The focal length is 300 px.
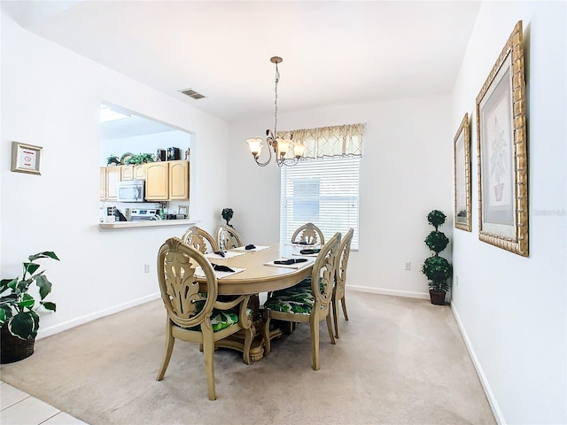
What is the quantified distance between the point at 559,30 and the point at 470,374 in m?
2.09

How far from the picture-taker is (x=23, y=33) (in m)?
2.60

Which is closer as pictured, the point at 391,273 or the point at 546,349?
the point at 546,349

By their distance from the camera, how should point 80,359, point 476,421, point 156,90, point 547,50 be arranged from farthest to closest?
point 156,90, point 80,359, point 476,421, point 547,50

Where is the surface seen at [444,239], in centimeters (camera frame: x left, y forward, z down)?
(-195, 370, 33)

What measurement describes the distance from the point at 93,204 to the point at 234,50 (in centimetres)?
213

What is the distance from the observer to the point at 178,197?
4887 mm

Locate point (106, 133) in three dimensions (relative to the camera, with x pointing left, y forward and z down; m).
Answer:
(3.44, 5.94, -1.54)

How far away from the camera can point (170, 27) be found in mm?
2531

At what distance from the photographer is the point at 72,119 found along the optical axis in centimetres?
299

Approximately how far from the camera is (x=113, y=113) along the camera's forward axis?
16.0ft

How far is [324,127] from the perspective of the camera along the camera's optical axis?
4.52 m

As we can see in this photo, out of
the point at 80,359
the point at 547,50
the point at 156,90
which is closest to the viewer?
the point at 547,50

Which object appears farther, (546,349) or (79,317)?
(79,317)

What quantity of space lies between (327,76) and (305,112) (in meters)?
1.28

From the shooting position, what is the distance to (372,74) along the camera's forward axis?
3.36 m

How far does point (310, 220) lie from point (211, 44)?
275 centimetres

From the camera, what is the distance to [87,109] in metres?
3.12

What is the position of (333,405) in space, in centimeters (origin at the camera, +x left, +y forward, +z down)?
(-29, 178, 113)

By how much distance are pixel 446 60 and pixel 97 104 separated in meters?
3.62

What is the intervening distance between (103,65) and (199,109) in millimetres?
1526

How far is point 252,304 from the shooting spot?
2656mm

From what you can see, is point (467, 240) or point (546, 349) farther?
point (467, 240)
